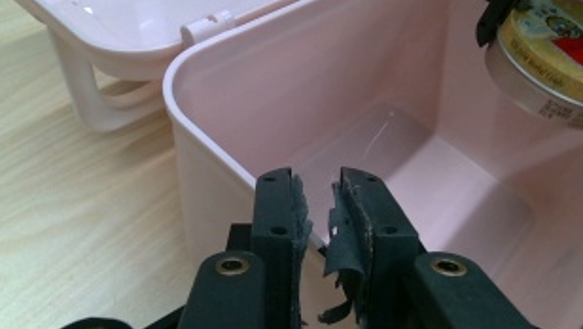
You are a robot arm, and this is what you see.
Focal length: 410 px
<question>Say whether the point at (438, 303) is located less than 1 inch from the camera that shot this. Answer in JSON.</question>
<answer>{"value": false}</answer>
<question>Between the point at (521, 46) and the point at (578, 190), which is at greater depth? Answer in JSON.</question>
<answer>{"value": "point at (578, 190)"}</answer>
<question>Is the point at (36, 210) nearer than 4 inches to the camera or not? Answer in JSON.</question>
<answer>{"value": false}</answer>
